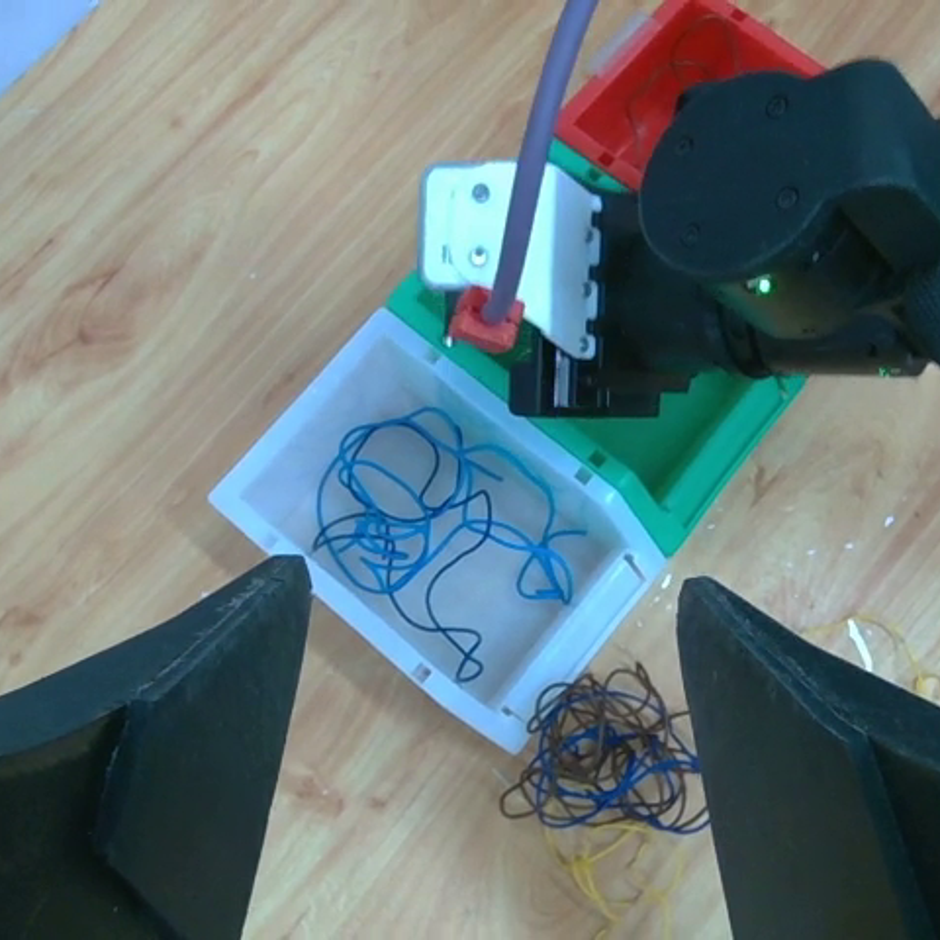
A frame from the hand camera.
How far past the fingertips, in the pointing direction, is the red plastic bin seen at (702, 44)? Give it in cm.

I'd say 39.0 cm.

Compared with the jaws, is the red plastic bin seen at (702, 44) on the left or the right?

Easy: right.

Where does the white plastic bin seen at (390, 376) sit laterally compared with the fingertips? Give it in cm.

Looks like 5.7 cm to the left.

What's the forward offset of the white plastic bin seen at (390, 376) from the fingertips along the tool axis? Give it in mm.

238 mm forward.

